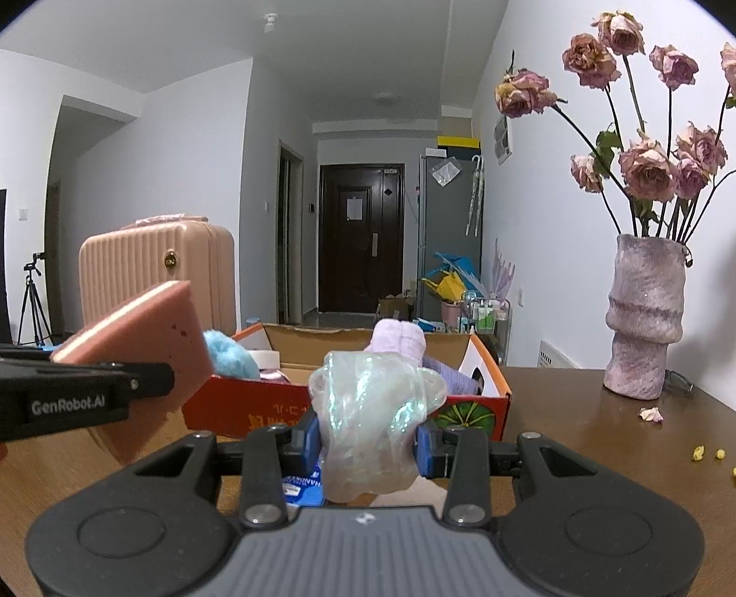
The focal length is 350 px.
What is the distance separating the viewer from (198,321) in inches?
7.92

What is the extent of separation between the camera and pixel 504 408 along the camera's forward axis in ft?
0.875

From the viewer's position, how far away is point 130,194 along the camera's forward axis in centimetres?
272.8

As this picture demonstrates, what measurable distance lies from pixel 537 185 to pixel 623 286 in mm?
1263

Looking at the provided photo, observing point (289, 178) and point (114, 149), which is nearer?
point (114, 149)

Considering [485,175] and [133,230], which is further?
[485,175]

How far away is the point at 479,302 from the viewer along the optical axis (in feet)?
6.201

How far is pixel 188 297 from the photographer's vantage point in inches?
7.55

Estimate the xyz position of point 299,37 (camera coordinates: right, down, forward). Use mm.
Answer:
(-545, -2159, 2215)

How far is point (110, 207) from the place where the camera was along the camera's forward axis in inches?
109.28

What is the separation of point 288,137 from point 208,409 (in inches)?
149.81

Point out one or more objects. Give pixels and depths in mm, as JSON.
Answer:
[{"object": "blue packet", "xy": [301, 490], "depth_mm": 207}, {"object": "sponge", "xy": [142, 339], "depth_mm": 156}, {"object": "box", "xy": [254, 409], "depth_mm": 300}]

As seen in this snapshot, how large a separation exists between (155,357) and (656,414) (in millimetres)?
527

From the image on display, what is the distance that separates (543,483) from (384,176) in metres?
4.867

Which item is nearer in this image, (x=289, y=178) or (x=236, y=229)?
(x=236, y=229)

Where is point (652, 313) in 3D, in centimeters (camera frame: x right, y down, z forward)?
(39.5, 0.9, 36.4)

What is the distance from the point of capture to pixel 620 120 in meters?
0.671

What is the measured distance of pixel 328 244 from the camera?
4.839 metres
